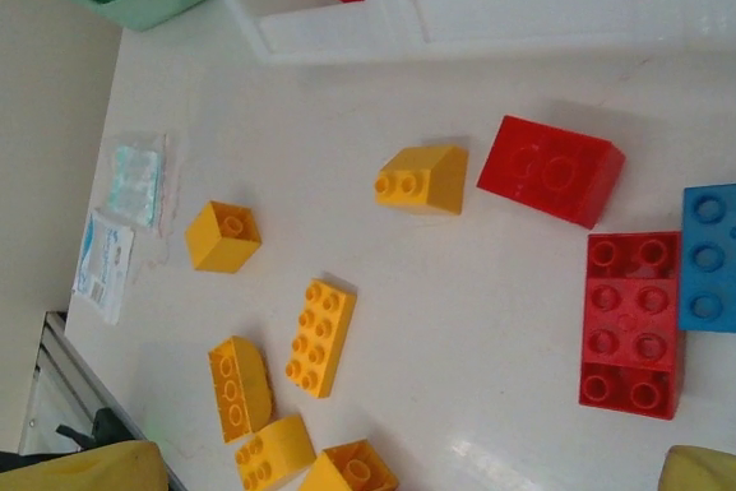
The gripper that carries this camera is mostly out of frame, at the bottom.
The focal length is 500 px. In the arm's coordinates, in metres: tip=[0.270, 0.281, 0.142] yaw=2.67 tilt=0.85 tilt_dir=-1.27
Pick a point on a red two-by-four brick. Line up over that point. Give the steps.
Red two-by-four brick: pixel (632, 322)
Where the gripper would land: (597, 409)
Gap right in the picture ≈ 0.012 m
Gap up in the picture ≈ 0.031 m
Picture right, in the arm's axes = (cos(yaw), sin(yaw)) = (cos(2.67), sin(2.67)) = (-0.891, 0.454)
Picture up, in the arm's axes = (-sin(yaw), cos(yaw)) = (-0.454, -0.891)
Move = gap right · picture right + gap up · picture up = 0.012 · (-0.891, 0.454) + 0.031 · (-0.454, -0.891) = (-0.025, -0.022) m
Goal = tip + move = (0.270, 0.281) + (-0.025, -0.022) = (0.245, 0.259) m
Distance to move = √((-0.025)² + (-0.022)²) = 0.033 m
Lined up before the move (within 0.02 m)? 0.033 ≥ 0.02, so no
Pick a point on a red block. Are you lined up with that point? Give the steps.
Red block: pixel (551, 168)
Where the gripper would land: (597, 409)
Gap right in the picture ≈ -0.014 m
Gap up in the picture ≈ 0.091 m
Picture right, in the arm's axes = (cos(yaw), sin(yaw)) = (cos(2.67), sin(2.67)) = (-0.891, 0.454)
Picture up, in the arm's axes = (-sin(yaw), cos(yaw)) = (-0.454, -0.891)
Move = gap right · picture right + gap up · picture up = -0.014 · (-0.891, 0.454) + 0.091 · (-0.454, -0.891) = (-0.029, -0.087) m
Goal = tip + move = (0.270, 0.281) + (-0.029, -0.087) = (0.241, 0.194) m
Distance to move = √((-0.029)² + (-0.087)²) = 0.092 m
Lined up (within 0.02 m)? 0.092 ≥ 0.02, so no
